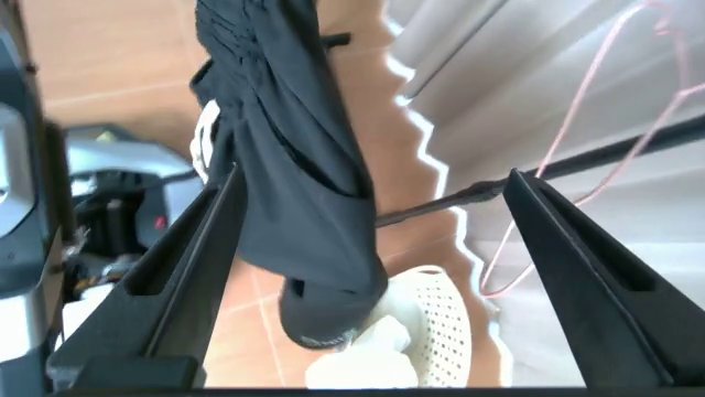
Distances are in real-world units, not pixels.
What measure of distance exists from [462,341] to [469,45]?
94.3cm

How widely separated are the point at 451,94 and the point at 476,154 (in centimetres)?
24.2

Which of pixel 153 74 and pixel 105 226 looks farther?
pixel 153 74

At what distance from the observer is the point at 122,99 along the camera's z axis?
3.828ft

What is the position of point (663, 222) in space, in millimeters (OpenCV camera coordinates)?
(641, 48, 711)

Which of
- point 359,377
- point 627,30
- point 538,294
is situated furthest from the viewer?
point 538,294

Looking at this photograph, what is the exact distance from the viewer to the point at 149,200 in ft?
3.16

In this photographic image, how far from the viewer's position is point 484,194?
22.41 inches

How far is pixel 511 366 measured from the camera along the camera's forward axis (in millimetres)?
1436

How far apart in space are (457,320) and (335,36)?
1.17 metres

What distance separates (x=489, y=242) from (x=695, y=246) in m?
0.69

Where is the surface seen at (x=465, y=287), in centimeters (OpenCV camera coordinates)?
(46.6, 36.1, 143.5)

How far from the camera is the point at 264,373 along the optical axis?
1195 mm

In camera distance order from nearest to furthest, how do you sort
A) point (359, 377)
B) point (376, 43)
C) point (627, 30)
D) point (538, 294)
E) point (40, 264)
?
point (40, 264), point (627, 30), point (359, 377), point (538, 294), point (376, 43)

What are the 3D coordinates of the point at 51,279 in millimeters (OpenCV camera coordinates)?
(-301, 81, 345)

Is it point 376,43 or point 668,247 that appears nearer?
point 668,247

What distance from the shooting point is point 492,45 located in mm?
1016

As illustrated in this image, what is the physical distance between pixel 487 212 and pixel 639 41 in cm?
74.0

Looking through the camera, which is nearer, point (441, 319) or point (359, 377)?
point (359, 377)

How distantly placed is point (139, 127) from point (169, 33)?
1.181 ft

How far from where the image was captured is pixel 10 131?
34.0 centimetres

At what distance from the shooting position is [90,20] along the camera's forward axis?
3.867ft

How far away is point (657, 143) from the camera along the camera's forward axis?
1.038 feet
